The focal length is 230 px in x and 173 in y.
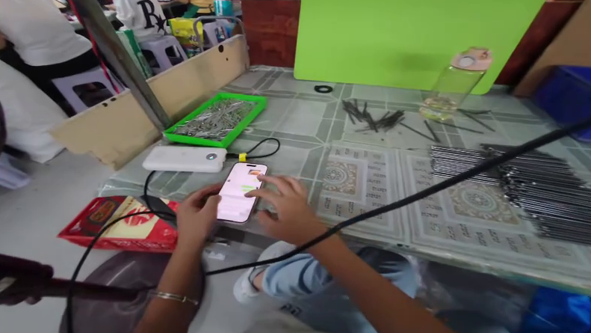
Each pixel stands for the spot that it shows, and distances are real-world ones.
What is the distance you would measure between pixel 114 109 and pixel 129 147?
0.364ft

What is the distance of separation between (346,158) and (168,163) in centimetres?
35.8

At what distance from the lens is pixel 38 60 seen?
1181 millimetres

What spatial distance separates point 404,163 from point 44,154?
2177mm

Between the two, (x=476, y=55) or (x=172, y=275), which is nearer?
(x=172, y=275)

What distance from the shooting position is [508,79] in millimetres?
680

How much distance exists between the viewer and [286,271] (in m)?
0.70

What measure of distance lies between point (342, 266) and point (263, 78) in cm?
75.4

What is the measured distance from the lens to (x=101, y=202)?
1.14 m

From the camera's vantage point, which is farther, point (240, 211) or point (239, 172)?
point (239, 172)

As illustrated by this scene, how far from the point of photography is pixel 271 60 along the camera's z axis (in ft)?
2.67

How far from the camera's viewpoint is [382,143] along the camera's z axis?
1.784 ft

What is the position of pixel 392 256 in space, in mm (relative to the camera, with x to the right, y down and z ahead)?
(233, 279, 635)

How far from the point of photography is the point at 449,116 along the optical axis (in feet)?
2.06

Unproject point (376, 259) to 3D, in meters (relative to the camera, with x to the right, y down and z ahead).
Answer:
(0.189, 0.281, 0.621)

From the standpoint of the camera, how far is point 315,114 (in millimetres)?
619

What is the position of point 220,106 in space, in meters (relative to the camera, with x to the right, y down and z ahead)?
(-0.205, -0.221, 0.604)

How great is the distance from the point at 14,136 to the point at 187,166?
1874 millimetres

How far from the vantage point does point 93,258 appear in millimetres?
1016

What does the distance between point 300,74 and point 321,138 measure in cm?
39.9
